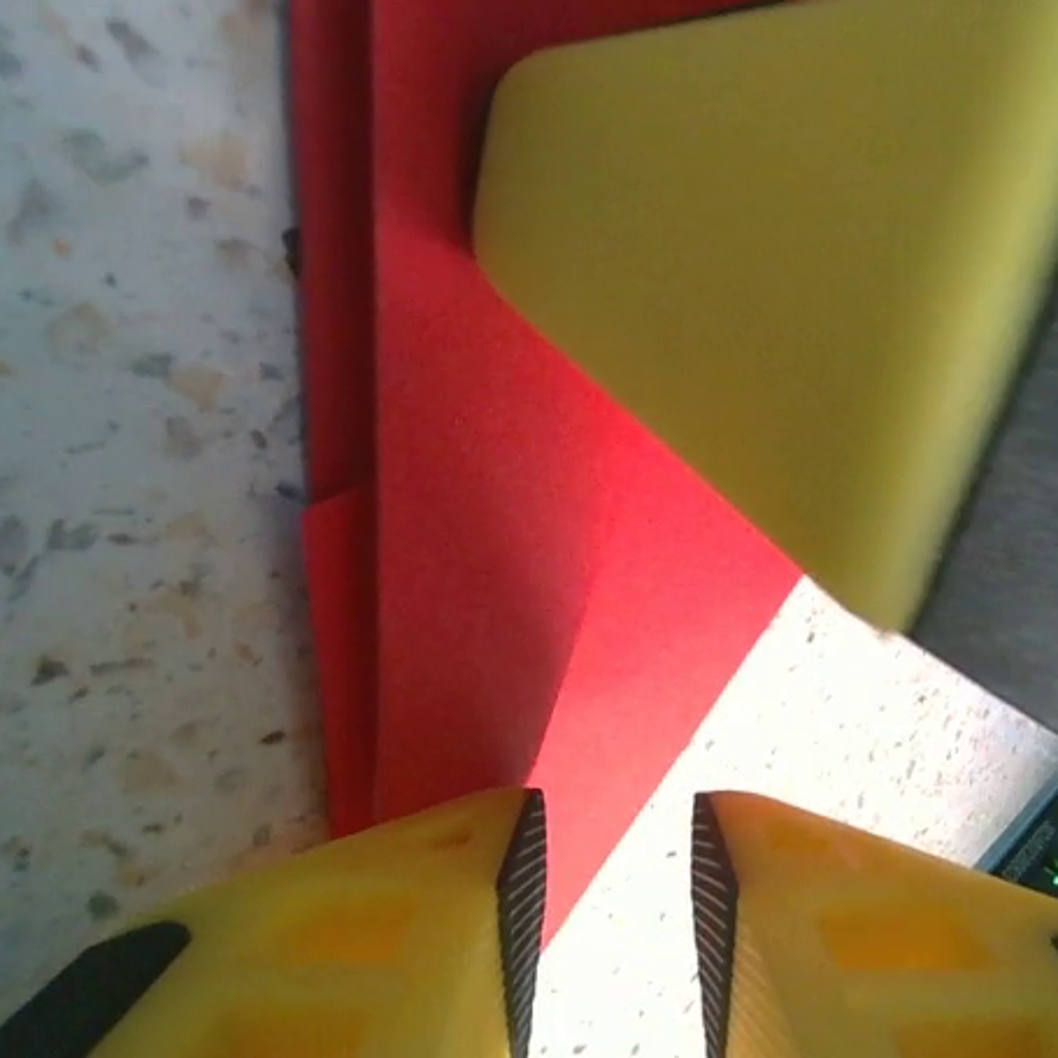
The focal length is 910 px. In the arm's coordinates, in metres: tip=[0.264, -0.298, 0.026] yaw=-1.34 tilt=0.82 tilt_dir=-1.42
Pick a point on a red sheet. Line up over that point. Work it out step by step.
Red sheet: pixel (568, 591)
Going straight down, the gripper lands at: (532, 763)
Offset right in the image ≈ 0.006 m
Offset up in the image ≈ 0.020 m
Image right, in the arm's axes = (cos(yaw), sin(yaw)) = (cos(-1.34), sin(-1.34)) = (0.229, -0.973)
Image up, in the arm's axes = (-sin(yaw), cos(yaw)) = (0.973, 0.229)
Move = offset right × image right + offset up × image up = 0.006 × (0.229, -0.973) + 0.020 × (0.973, 0.229) = (0.021, -0.001) m
Target = tip + move = (0.264, -0.298) + (0.021, -0.001) = (0.285, -0.299) m
Distance to move = √(0.021² + (-0.001)²) = 0.021 m
Lined up before moving (within 0.02 m)? 0.021 ≥ 0.02, so no
